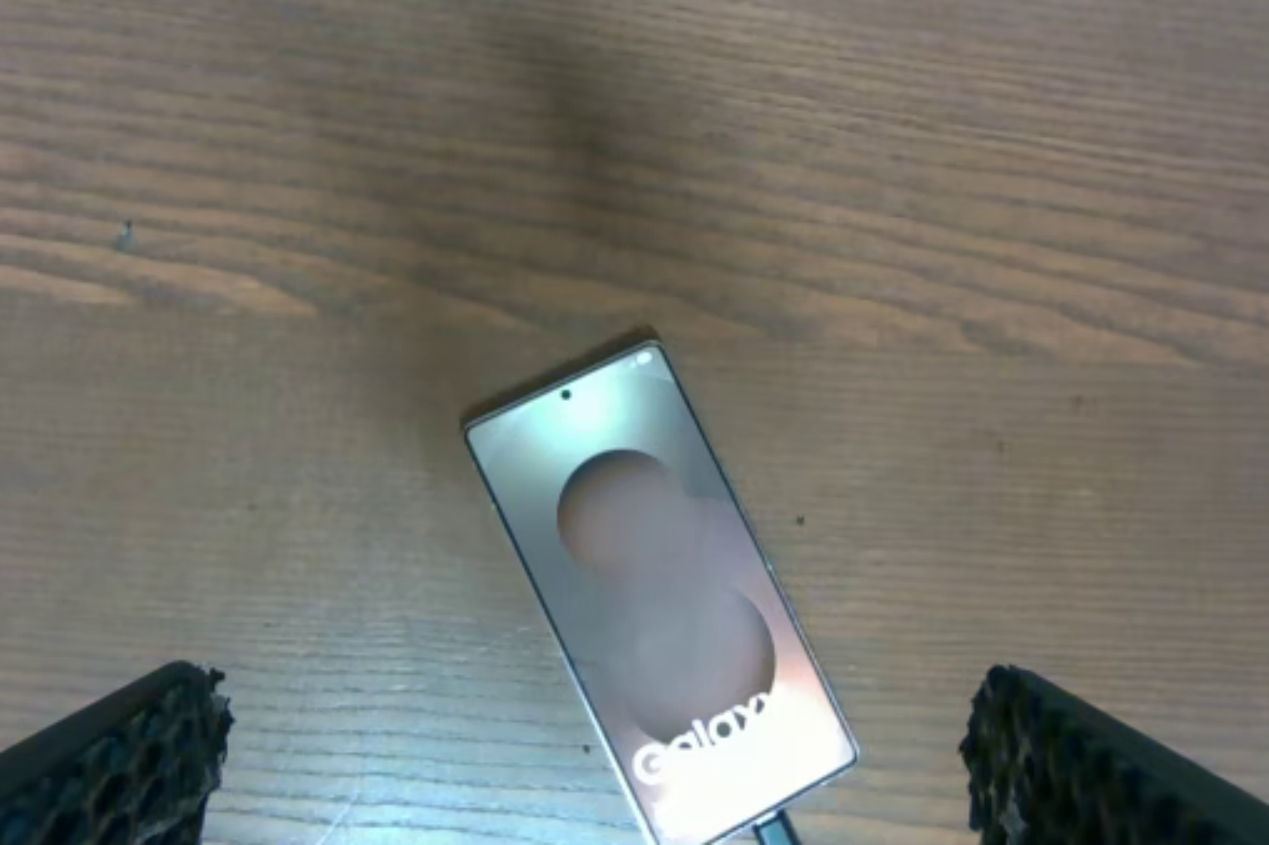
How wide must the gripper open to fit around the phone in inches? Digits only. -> 3.0
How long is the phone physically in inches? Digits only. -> 6.4
